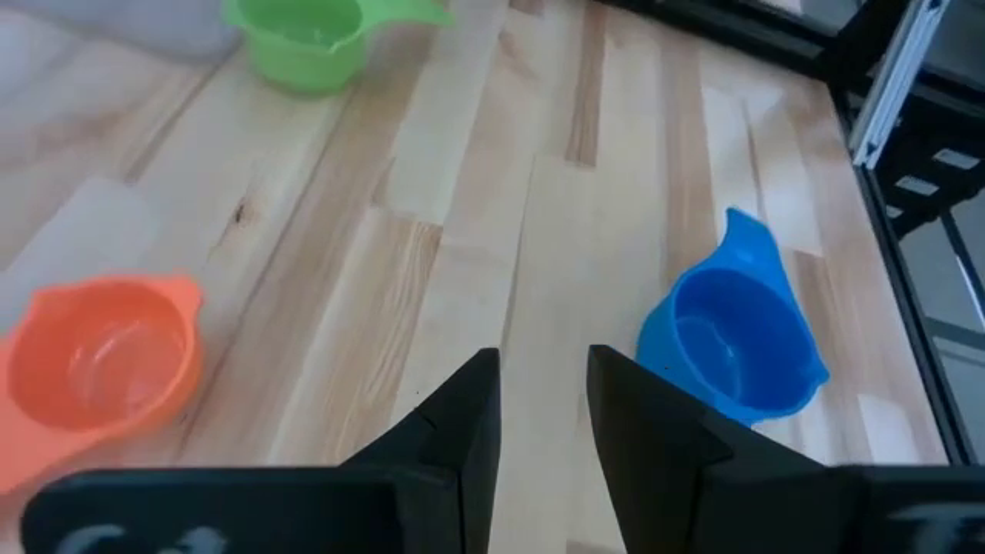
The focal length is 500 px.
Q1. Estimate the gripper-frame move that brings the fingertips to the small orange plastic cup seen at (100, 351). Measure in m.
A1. left by 0.170, down by 0.039 and forward by 0.080

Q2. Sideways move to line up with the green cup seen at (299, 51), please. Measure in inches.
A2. left by 4.8

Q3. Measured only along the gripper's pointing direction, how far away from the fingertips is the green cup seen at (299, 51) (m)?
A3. 0.208

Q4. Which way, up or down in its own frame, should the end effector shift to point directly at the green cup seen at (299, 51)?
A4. up

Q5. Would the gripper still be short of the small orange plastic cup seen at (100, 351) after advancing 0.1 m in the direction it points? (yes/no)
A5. no

